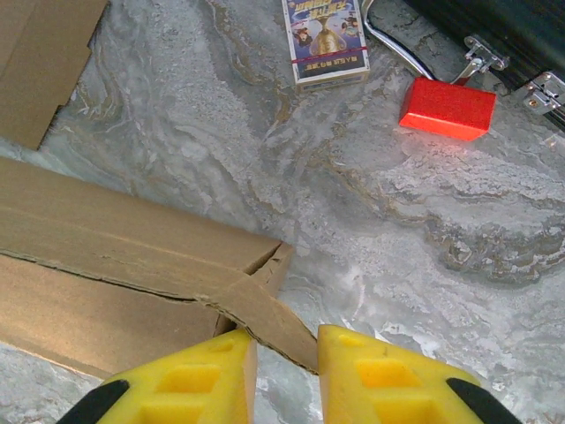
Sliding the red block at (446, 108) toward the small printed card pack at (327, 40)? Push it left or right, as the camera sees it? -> Left
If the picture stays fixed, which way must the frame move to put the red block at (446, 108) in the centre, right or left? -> Right
